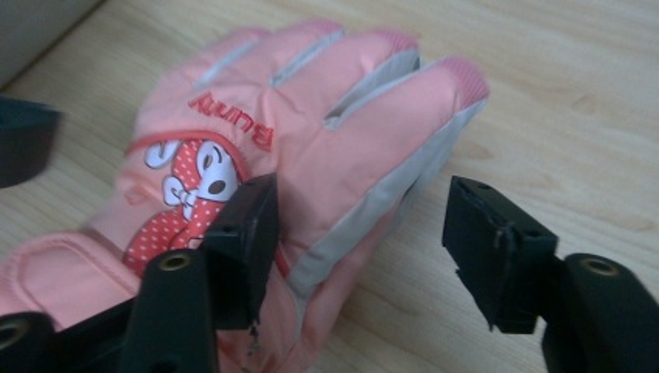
how far away is the glove located at [311, 100] from pixel [577, 151] around 16.8 cm
Depth to the glove located at [311, 100], please. around 9.5 cm
Work out how far pixel [375, 263] is from the camera's viewpoint. around 16.3 cm
